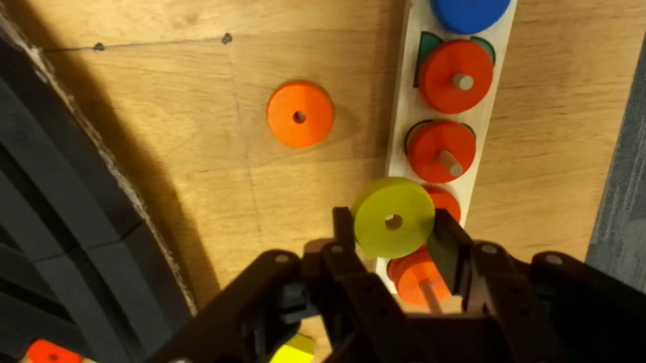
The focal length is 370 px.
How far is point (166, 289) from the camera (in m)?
0.219
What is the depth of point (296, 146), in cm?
21.6
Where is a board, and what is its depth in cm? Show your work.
Pixel: (414, 111)
Opposite edges: (395, 92), (491, 113)
Size in pixels = sqrt((491 - 395)^2 + (113 - 92)^2) = 98 px
Real size: about 5.5 cm
Depth = focal length * real size / size in pixels = 370 * 5.5 / 98 = 20.8 cm
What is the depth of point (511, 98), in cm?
21.9
